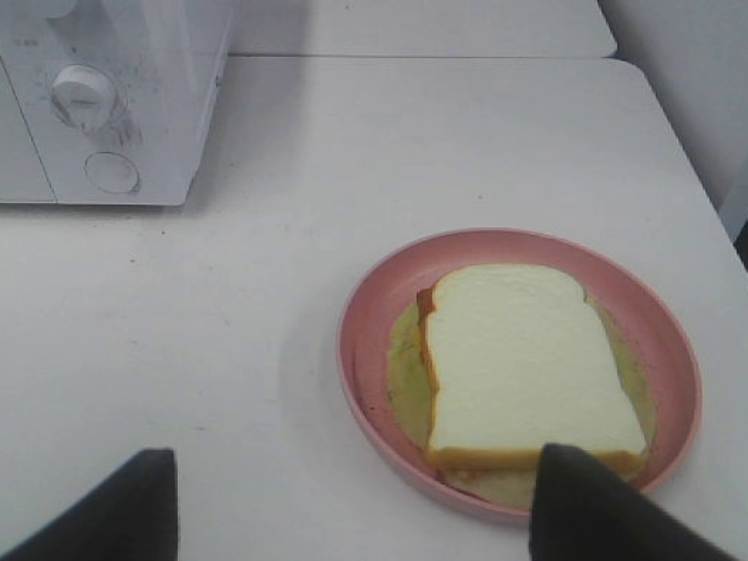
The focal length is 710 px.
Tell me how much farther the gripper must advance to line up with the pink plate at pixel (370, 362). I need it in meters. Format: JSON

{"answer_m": 0.296}

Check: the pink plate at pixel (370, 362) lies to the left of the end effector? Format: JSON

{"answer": false}

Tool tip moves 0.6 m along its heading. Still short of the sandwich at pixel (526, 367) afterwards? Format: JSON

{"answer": false}

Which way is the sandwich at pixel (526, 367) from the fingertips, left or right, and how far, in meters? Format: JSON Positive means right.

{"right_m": 0.097}

